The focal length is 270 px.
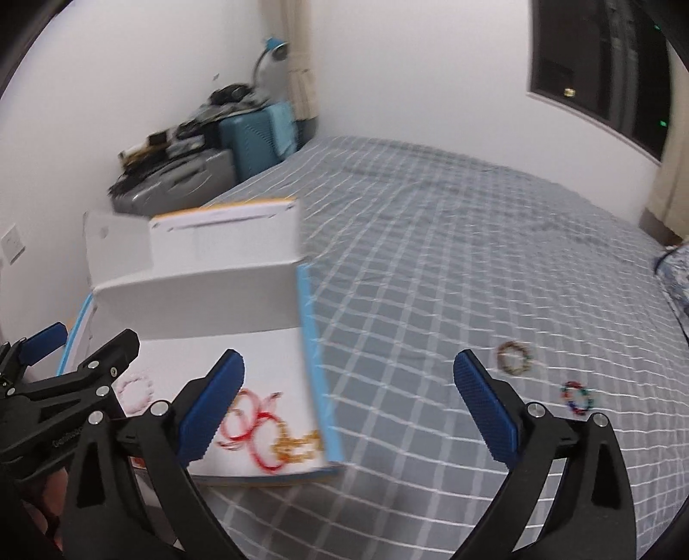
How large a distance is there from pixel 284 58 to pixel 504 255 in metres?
1.198

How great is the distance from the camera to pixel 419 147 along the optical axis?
3.322ft

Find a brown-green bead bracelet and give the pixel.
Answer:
[513,357]

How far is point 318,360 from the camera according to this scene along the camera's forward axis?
0.718 feet

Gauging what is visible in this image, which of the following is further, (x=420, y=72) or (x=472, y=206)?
(x=420, y=72)

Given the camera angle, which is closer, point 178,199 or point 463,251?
point 463,251

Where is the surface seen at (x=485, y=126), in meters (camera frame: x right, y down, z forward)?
(0.555, -0.643, 0.865)

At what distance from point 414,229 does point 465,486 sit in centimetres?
55.9

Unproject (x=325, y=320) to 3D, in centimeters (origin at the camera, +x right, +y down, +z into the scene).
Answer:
(-3.9, 5.9, 39.7)

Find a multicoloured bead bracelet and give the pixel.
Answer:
[578,397]

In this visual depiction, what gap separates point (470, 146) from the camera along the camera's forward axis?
3.106 feet

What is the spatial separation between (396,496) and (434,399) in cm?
13.3

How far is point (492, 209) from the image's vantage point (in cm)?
74.9

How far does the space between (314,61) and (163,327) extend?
126.9 cm

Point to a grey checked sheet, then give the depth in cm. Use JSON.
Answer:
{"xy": [452, 267], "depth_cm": 52.3}

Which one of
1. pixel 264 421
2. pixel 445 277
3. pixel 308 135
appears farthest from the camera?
pixel 308 135

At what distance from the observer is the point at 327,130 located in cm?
116.2

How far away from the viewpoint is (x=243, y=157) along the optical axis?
0.879 m

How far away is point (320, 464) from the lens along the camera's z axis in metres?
0.239

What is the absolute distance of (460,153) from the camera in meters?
0.984
